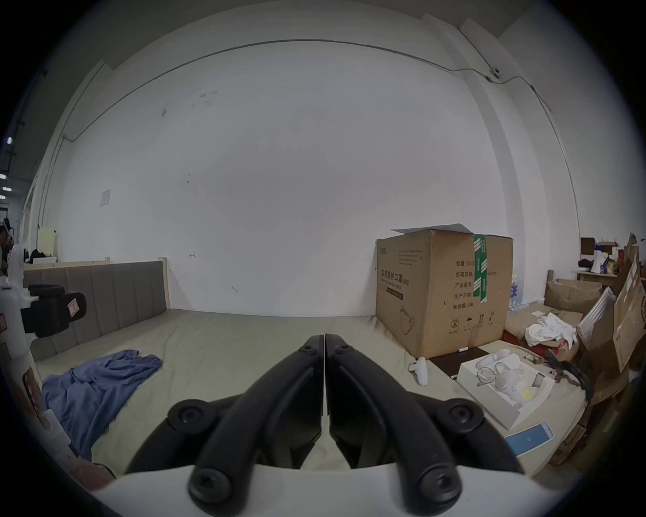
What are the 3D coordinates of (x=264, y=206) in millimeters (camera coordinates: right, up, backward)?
(-372, 335, -1158)

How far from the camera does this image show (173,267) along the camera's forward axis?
1.123 m

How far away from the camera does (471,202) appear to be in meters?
1.224

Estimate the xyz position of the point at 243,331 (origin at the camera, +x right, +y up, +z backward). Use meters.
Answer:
(-0.405, -0.371, -0.873)

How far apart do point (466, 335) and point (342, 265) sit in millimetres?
806

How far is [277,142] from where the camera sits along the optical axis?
1.148 meters

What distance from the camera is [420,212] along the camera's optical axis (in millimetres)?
1210

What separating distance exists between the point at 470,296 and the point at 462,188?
3.600 feet

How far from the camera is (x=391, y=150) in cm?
118.8

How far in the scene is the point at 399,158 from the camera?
3.909 feet

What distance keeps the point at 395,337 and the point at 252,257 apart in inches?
37.35

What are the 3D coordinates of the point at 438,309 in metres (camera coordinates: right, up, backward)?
(0.420, -0.184, -0.598)

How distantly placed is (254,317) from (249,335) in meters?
0.282

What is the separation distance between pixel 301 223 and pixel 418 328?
874 millimetres

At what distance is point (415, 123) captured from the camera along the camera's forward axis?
1.186 meters

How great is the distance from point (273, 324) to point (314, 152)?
3.681 feet

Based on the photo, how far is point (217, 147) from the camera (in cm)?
112.1

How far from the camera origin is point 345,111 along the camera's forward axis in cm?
116.3
